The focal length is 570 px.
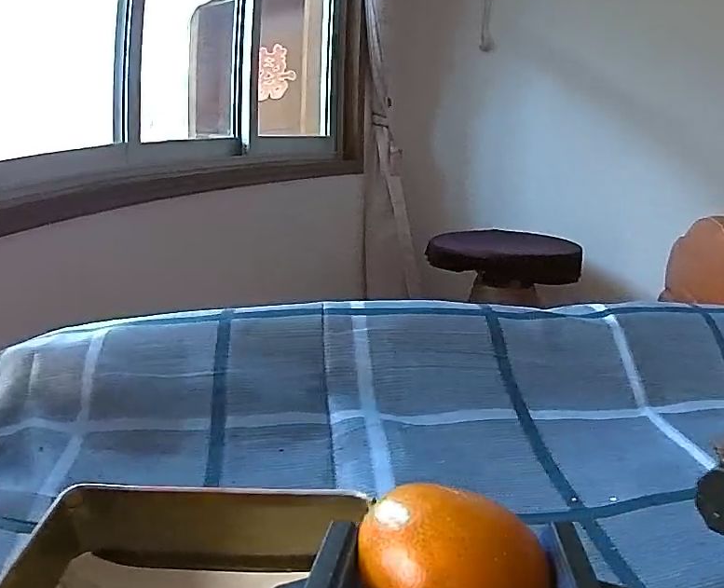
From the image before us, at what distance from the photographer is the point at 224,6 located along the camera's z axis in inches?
68.02

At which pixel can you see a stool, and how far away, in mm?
(502,260), 2091 mm

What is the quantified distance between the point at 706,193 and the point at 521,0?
1.205 meters

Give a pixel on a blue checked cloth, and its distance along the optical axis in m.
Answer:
(442, 390), 0.395 m

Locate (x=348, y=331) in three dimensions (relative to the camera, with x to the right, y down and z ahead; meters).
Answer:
(-0.010, 0.028, 0.430)

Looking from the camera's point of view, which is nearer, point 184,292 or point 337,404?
point 337,404

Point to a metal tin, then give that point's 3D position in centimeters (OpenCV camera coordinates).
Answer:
[218, 498], at (-6.5, 8.7, 23.5)

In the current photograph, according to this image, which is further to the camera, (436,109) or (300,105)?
(436,109)

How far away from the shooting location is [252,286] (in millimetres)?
1891

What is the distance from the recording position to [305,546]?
24.0 cm

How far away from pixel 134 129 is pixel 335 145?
1119 millimetres

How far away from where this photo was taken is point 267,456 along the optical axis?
0.343 m

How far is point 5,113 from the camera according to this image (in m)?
1.079

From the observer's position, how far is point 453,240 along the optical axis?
227.9cm

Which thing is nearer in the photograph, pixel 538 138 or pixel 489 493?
pixel 489 493

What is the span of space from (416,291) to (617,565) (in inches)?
94.77

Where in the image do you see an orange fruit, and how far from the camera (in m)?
[453, 574], 0.089 m

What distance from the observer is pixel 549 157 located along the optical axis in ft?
8.028

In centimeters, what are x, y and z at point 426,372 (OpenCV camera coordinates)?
(4.6, 5.6, 40.5)

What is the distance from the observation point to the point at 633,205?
232.3cm
